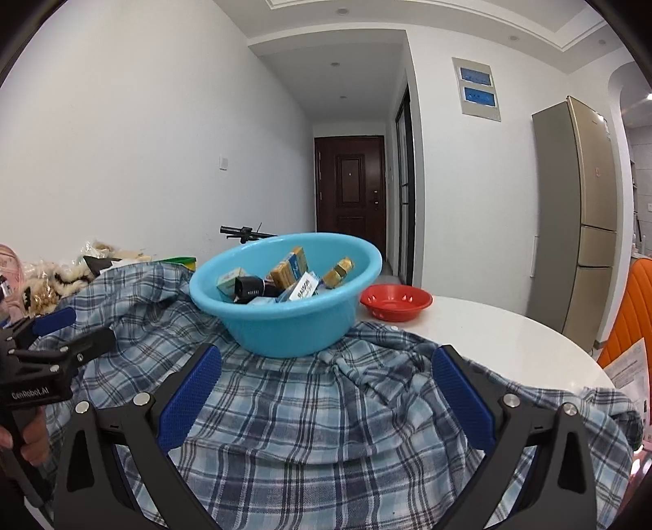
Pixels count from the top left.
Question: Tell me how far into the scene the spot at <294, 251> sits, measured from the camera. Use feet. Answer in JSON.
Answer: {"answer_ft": 1.5}

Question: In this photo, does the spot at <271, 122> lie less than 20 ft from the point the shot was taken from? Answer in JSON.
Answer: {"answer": true}

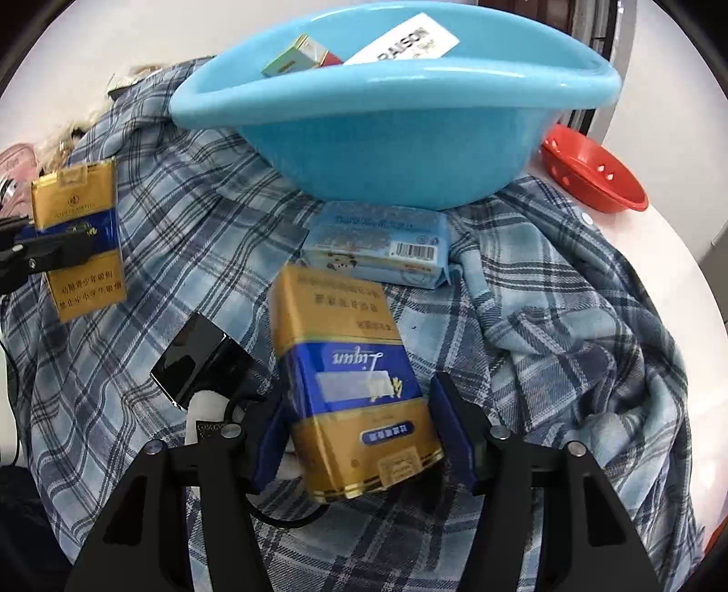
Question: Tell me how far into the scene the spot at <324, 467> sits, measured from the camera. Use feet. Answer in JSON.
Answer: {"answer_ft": 0.2}

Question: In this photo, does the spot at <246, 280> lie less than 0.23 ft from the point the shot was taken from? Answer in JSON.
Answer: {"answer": false}

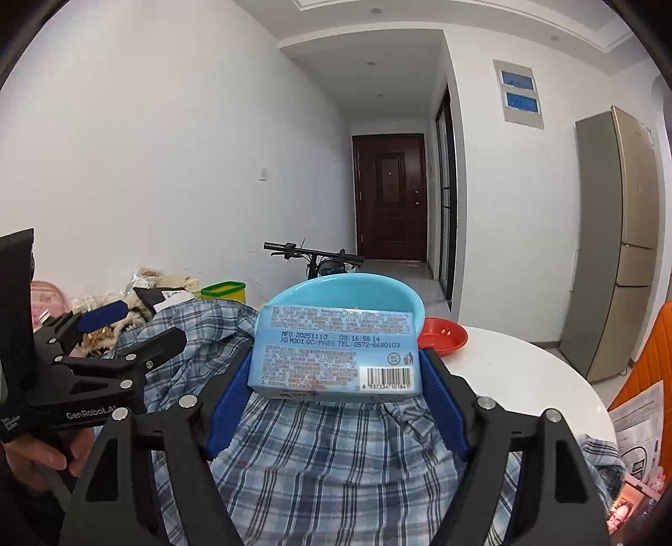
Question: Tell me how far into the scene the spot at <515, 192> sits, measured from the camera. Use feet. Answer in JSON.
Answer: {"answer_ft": 4.3}

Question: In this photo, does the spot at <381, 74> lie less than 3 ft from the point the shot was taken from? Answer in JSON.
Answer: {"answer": false}

